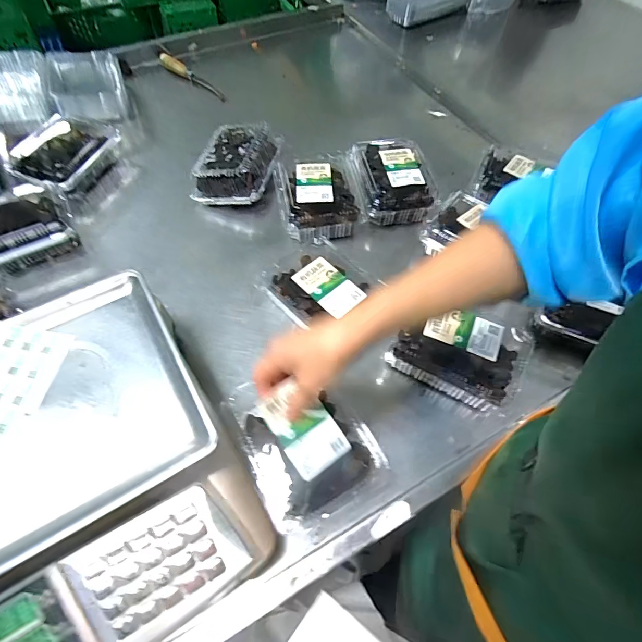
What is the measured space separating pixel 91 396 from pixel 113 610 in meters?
0.191

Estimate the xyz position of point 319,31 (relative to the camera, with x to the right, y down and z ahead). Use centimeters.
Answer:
(-0.5, -82.0, 111.7)

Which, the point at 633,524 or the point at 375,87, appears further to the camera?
the point at 375,87

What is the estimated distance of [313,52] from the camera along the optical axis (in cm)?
114.2

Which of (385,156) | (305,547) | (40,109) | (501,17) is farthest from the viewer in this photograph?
(501,17)

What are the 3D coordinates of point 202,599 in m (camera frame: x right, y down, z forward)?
(-0.108, 0.255, 0.362)

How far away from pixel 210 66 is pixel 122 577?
113.6cm

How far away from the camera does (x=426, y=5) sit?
1070mm

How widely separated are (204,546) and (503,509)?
0.275 m

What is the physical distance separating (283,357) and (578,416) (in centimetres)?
22.7

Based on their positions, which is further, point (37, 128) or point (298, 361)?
point (37, 128)

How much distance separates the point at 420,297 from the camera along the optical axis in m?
0.329

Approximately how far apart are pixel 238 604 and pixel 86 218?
25.79 inches

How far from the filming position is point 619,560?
7.00 inches

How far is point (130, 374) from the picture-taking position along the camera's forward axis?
410mm

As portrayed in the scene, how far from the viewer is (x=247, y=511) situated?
0.384 metres

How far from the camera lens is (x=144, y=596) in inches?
13.83

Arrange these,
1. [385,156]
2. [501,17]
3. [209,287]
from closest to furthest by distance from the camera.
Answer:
[209,287] → [385,156] → [501,17]

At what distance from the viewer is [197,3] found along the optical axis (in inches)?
71.40

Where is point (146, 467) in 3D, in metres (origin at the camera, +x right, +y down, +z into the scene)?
(-0.157, 0.132, 0.355)

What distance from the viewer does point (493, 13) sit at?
1.139 m

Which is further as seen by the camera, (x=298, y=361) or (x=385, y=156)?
(x=385, y=156)

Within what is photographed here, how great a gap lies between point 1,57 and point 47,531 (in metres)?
0.973
